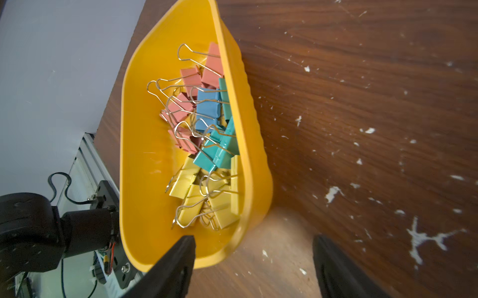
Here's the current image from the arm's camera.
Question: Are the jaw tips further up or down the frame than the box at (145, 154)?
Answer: down

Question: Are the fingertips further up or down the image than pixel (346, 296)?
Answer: up

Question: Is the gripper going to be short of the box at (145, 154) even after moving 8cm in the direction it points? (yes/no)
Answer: yes

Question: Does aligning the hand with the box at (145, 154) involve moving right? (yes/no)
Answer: no

